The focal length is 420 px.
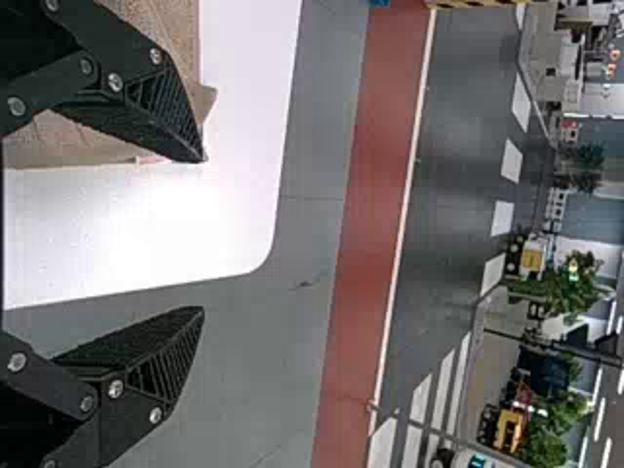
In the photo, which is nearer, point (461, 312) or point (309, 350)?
point (309, 350)

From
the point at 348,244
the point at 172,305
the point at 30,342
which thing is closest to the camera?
the point at 30,342

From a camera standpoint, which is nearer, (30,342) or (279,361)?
(30,342)

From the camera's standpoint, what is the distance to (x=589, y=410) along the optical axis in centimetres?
1100.6

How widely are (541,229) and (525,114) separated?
7071 mm

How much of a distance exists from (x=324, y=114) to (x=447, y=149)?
2.005 metres

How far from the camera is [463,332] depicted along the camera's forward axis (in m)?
5.607

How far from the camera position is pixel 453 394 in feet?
18.500

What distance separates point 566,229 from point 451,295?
413.77 inches

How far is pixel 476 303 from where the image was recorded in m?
6.125

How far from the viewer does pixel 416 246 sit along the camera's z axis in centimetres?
336.4

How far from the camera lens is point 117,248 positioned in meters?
0.332

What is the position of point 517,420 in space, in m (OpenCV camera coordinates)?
(3.865, 3.510, 7.562)

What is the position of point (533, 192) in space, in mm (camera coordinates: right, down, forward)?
(5437, -1031, 9857)

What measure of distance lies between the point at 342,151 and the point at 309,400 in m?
1.333

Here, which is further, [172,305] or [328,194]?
[328,194]

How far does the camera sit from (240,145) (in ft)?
1.372

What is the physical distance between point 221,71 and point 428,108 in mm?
2912

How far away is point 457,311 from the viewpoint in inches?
199.68

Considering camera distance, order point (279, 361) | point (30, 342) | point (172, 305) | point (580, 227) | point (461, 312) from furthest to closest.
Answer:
1. point (580, 227)
2. point (461, 312)
3. point (279, 361)
4. point (172, 305)
5. point (30, 342)

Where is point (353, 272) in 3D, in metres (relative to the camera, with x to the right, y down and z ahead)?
(0.251, 0.223, 2.478)

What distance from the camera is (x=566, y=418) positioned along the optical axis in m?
10.770

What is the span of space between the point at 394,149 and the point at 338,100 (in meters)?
0.762
